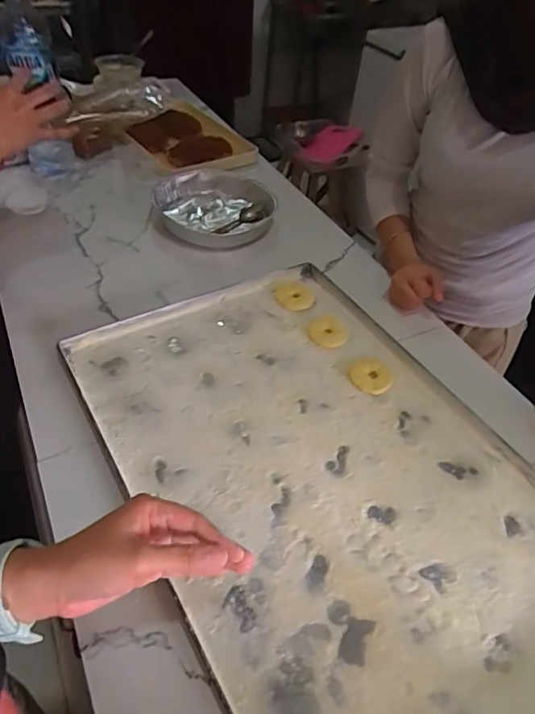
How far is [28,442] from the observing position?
57.1 cm

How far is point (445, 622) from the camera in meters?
0.470

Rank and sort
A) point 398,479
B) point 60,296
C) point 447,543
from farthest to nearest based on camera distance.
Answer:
point 60,296
point 398,479
point 447,543

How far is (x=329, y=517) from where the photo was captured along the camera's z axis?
0.537m

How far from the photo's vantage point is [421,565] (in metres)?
0.505

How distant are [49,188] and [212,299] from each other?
19.23 inches

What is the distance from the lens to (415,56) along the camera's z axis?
72.5 cm

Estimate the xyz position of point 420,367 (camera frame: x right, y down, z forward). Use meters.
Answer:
(0.210, 0.015, 0.692)

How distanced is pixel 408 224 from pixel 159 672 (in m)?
0.719

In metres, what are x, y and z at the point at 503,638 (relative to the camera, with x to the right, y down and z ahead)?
(0.215, 0.257, 0.462)

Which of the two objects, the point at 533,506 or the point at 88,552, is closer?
the point at 88,552

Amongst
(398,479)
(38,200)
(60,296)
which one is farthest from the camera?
(38,200)

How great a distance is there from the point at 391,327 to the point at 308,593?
43.9 cm

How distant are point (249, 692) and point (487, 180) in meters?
0.692

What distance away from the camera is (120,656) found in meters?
0.433

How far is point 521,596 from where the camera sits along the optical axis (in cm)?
49.1

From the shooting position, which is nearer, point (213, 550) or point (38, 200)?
point (213, 550)

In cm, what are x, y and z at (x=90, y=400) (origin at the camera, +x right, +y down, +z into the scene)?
(-21.4, 5.3, 61.3)

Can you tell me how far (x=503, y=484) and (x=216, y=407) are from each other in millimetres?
346

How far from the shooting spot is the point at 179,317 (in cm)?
73.0

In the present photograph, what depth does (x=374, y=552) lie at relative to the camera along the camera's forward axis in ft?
1.680

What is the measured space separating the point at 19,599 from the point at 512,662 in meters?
0.412

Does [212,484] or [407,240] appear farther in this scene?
[407,240]
